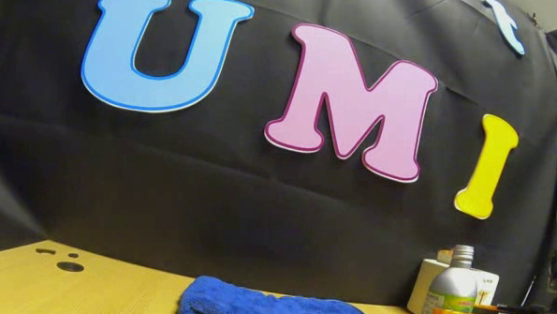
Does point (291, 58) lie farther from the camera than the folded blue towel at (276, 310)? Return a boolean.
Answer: true
